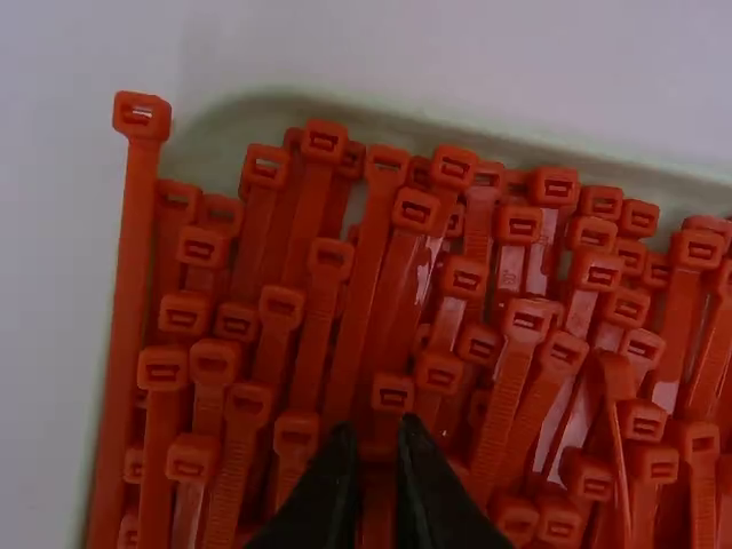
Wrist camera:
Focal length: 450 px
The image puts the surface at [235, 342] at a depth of 4 inches.
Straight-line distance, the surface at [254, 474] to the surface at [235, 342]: 1 inch.
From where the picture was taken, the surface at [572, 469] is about 4 inches away.
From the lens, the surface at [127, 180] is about 4 inches away.
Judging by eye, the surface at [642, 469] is 4 inches from the camera.
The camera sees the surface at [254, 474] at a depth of 4 inches.
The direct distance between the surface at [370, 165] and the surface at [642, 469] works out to 3 inches.
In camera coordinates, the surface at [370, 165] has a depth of 4 inches.
